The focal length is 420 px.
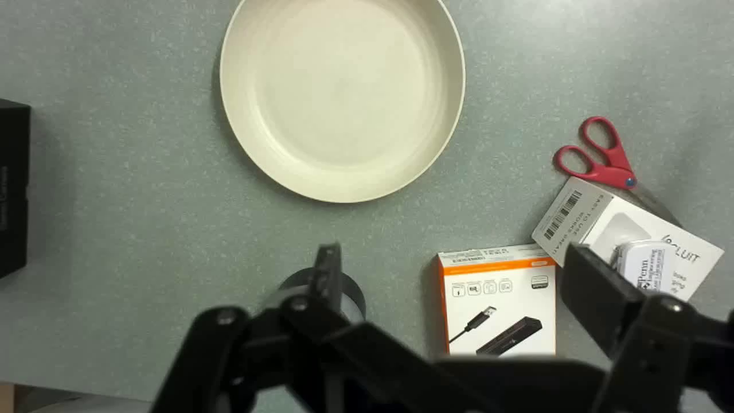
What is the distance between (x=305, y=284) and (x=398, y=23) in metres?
0.307

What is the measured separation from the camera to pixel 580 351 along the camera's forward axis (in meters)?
0.553

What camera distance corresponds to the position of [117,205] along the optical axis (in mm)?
508

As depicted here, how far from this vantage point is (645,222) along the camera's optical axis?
0.410m

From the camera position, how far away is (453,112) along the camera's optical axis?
448mm

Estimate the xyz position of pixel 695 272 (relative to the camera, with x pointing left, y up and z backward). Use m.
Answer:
(-0.329, -0.065, -0.425)

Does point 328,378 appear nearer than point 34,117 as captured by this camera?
Yes

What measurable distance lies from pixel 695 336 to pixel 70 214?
0.601 meters

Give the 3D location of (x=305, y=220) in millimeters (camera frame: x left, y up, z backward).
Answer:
(77, -15, -510)

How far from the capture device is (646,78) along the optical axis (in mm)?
461

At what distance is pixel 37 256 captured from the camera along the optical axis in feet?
1.725

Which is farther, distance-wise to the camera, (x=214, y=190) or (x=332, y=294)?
(x=214, y=190)

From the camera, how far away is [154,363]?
566mm

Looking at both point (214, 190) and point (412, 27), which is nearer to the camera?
point (412, 27)

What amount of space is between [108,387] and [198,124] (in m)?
0.389

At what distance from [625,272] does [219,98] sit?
45.9 centimetres

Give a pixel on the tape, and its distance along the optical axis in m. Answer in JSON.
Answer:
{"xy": [354, 288], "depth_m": 0.510}

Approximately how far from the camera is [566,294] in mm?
156
